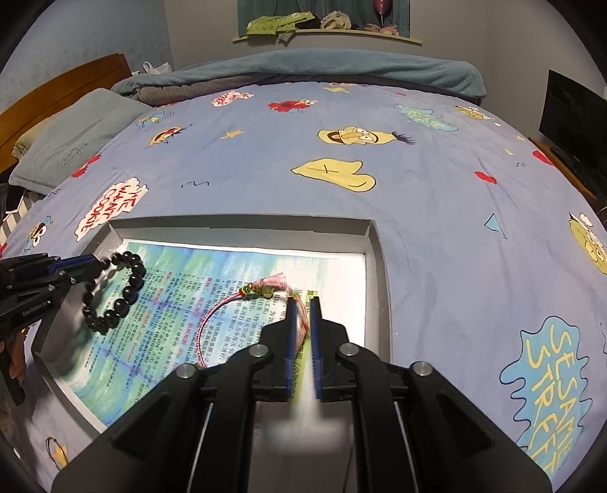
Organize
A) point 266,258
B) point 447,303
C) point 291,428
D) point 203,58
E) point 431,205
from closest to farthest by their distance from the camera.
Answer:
point 291,428
point 447,303
point 266,258
point 431,205
point 203,58

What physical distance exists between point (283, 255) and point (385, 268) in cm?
8.5

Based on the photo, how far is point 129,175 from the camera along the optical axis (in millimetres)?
357

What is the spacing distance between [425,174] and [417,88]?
2.490 ft

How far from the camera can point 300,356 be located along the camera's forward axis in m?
0.130

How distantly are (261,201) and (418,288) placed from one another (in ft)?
0.566

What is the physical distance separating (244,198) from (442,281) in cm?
21.0

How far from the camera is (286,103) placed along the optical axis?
53.7cm

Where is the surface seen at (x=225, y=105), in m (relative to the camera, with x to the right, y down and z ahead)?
(-0.230, -0.440, 0.595)

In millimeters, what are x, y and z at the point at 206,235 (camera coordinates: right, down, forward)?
(-82, -12, 194)

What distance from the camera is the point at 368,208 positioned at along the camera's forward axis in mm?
216

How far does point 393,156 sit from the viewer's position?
11.48 inches

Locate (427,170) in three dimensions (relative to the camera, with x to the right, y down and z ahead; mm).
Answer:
(168, -103, 263)

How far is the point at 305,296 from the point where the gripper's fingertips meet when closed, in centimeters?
2.9

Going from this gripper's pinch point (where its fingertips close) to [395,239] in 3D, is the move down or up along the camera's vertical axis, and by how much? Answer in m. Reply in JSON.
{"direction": "up", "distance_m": 0.044}

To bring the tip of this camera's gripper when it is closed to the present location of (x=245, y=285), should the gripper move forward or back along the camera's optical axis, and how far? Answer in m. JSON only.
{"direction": "forward", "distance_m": 0.040}

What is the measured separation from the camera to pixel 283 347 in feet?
0.277

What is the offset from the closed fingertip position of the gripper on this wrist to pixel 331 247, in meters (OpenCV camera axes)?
(0.023, -0.038, 0.046)

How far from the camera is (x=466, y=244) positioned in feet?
0.570

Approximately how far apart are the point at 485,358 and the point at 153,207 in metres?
0.382

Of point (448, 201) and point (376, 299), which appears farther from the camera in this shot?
point (448, 201)

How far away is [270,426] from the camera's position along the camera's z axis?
10.2 centimetres

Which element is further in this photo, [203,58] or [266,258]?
[203,58]

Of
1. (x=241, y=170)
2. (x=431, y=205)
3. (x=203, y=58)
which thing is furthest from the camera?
(x=203, y=58)

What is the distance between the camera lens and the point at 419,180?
0.807 feet

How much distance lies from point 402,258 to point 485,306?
80 mm

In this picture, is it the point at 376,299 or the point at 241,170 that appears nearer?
the point at 376,299
